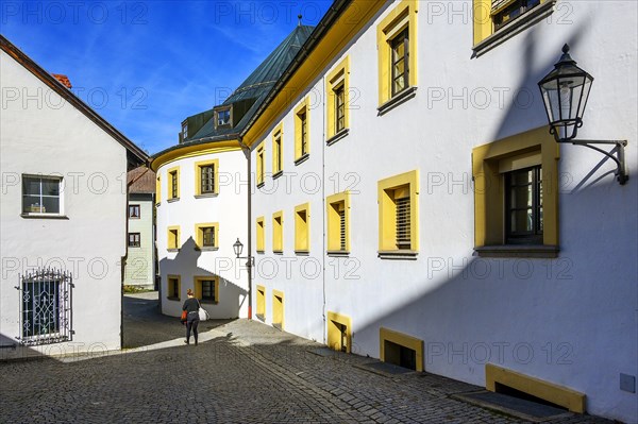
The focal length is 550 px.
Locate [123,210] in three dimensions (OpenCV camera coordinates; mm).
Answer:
(-5458, -30, 15438)

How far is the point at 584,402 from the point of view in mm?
5605

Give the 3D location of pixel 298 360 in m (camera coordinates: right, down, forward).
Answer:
(-0.45, 3.20, 11.88)

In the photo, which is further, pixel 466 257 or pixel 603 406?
pixel 466 257

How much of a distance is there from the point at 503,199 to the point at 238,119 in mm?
21941

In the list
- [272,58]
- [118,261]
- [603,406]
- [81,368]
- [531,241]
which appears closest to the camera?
[603,406]

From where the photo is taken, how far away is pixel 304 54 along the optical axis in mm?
14391

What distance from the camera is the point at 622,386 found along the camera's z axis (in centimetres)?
519

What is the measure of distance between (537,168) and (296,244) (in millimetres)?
10837

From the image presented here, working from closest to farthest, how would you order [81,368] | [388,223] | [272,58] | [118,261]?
[388,223] → [81,368] → [118,261] → [272,58]

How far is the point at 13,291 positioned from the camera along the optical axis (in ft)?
44.9

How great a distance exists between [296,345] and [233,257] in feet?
36.1

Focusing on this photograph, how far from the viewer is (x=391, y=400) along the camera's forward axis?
7.22m

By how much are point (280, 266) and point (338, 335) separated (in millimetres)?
6127

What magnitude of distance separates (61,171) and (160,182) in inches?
592

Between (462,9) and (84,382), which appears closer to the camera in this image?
(462,9)

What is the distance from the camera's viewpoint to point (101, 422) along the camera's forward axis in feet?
23.1

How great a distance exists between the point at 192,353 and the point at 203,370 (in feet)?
11.3

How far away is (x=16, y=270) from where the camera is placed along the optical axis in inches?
541

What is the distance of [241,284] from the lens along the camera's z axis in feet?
81.3

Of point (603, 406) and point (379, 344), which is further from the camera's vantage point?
point (379, 344)

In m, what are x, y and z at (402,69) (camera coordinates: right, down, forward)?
(1.52, -2.60, 10.05)

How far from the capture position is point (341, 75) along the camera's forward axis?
1295cm
